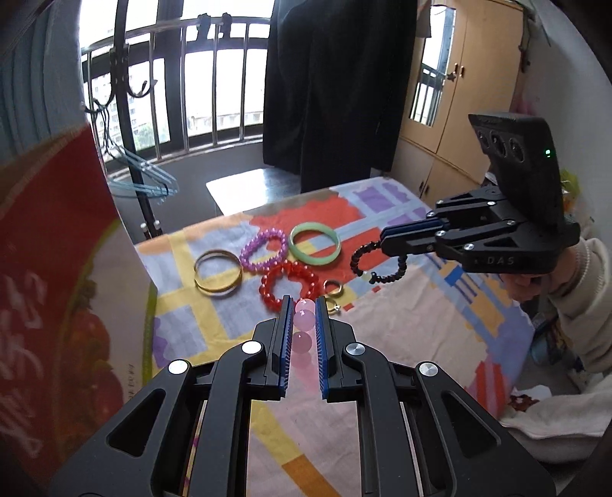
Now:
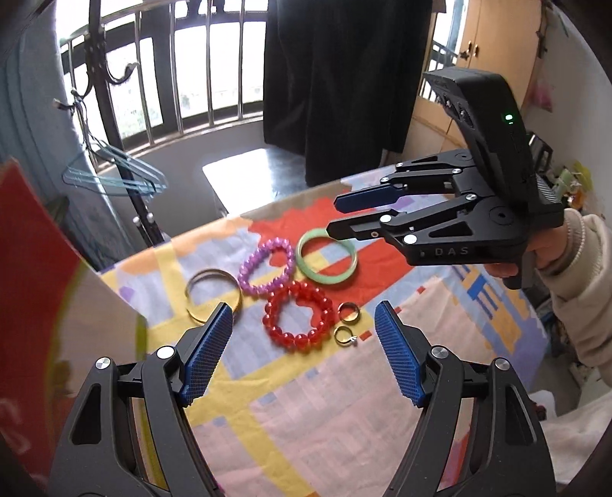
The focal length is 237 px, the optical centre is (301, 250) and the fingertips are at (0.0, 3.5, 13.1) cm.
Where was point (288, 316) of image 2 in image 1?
[281, 288]
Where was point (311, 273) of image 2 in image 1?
[301, 255]
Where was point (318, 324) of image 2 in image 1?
[306, 296]
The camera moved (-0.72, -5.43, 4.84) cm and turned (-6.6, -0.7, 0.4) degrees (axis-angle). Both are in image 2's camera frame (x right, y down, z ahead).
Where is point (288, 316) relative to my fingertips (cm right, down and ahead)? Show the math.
Same point in image 1: (281, 288)
Lens distortion: small
With the camera's turn undone = (281, 288) rotated by (6.6, 0.7, -0.4) degrees = (284, 260)
Parallax in y = 260 - 316 = -56 px
Pixels from centre = 260 - 250 = 10 px
Depth = (focal length * move down - pixels from centre * move ahead) / parallax = (237 * (-5.43) - 10 * 4.84) / (-56) = (-1286.91 - 48.4) / (-56) = -1335.31 / (-56) = 23.8 cm
Right of the camera ≈ -1.4 cm
Down from the camera ≈ 6.9 cm
From the fingertips = (right, down, depth) - fingertips = (-1.4, 6.9, 23.8) - (0.0, 3.5, 13.1) = (-1.4, 3.4, 10.7) cm
If I closed now, would that point be between the fingertips? no
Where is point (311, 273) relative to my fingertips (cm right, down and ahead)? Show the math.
Same point in image 1: (301, 255)
Lens distortion: small
With the camera's turn undone = (301, 255) rotated by (6.6, 0.7, -0.4) degrees = (304, 228)
Parallax in y = 228 - 273 = -45 px
Pixels from centre = 228 - 250 = -22 px
Depth = (focal length * move down - pixels from centre * move ahead) / parallax = (237 * (-5.43) - (-22) * 4.84) / (-45) = (-1286.91 - (-106.48)) / (-45) = -1180.43 / (-45) = 26.2 cm
Right of the camera = (x - centre x) * depth / focal length = (311 - 301) * 26.2 / 237 = 1.1 cm
Down from the camera = (y - centre y) * depth / focal length = (273 - 250) * 26.2 / 237 = 2.5 cm
From the fingertips = (right, down, depth) - fingertips = (1.1, 2.5, 26.2) - (0.0, 3.5, 13.1) = (1.1, -1.0, 13.1) cm
If I closed now, would that point be between the fingertips? no
